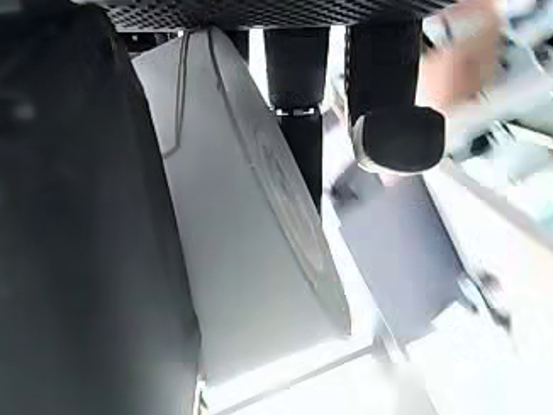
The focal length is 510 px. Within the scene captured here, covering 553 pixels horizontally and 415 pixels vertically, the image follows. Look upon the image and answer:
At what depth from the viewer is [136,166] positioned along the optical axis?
0.06m

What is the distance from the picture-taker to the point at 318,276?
0.334 feet

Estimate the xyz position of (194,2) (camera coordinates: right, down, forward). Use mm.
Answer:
(-14, -35, 85)

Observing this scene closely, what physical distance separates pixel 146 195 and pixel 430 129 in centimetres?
10.2

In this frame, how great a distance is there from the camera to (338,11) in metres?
0.09

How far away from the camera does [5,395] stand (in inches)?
2.17

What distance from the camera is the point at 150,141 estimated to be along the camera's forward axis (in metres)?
0.07

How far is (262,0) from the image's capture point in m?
0.08

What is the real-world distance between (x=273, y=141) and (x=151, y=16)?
3.6cm

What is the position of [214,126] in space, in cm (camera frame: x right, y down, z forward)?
(-1.2, -1.5, 9.5)

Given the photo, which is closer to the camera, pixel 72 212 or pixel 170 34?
pixel 72 212

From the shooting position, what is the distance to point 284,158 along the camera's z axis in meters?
0.11

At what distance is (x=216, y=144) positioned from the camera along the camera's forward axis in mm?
93

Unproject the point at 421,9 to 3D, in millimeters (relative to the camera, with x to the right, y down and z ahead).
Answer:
(26, -36, 94)

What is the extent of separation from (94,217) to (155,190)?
1.6cm

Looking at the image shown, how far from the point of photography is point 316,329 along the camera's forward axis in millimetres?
97

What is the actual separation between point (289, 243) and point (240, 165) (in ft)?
0.06

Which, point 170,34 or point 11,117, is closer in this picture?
point 11,117

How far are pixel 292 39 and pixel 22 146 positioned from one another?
0.10m

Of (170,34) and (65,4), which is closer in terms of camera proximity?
(65,4)

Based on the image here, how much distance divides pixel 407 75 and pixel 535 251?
0.45m
